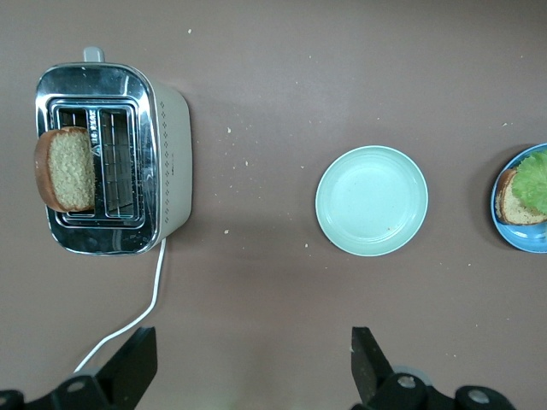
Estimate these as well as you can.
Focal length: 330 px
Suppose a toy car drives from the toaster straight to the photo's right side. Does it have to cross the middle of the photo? Yes
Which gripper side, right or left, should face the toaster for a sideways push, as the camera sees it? Left
